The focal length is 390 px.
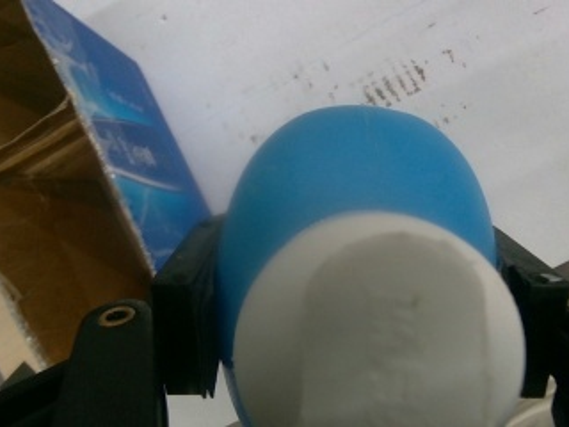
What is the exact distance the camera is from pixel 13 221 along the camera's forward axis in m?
0.287

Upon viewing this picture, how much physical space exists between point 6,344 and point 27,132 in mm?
330

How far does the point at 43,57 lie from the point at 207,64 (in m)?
0.143

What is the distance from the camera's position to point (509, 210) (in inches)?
15.00

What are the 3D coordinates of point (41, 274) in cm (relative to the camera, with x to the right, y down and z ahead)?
(-17.6, 4.5, 28.7)

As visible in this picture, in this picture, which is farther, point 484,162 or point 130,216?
point 484,162

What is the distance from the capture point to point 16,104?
35.4 cm

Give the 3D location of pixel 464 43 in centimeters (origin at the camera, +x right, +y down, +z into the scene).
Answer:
(18.1, -17.0, 37.7)

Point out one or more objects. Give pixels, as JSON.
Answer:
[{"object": "blue bottle", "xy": [352, 185]}]

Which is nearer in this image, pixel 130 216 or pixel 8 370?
pixel 130 216

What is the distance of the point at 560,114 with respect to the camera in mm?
372

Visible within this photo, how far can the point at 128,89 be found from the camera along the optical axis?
34.0 cm

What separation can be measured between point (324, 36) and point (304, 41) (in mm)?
20

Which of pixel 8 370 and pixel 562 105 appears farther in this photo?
pixel 8 370

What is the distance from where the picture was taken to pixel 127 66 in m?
0.367

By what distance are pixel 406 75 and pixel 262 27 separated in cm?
15.4

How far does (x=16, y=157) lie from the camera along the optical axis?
0.283m

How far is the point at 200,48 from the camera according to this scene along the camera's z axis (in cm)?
40.1
